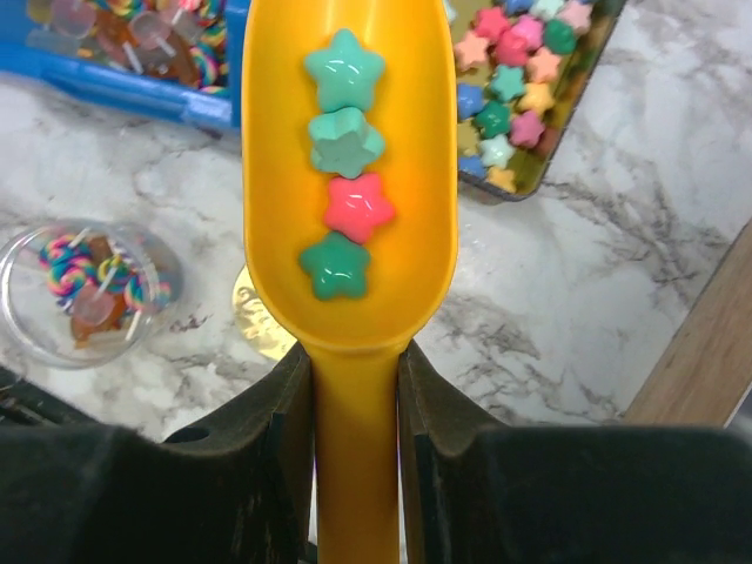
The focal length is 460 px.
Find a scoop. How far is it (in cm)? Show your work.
Position in the image: (388, 282)
Edge pixels: (254, 282), (450, 280)
Size in pixels = √((450 - 254)² + (282 - 280)²) = 196 px
Real size ≈ 5.4 cm
Distance = focal length × real size / size in pixels = 460 × 5.4 / 196 = 12.7 cm
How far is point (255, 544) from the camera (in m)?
0.067
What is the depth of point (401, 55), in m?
0.139
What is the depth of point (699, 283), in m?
0.348
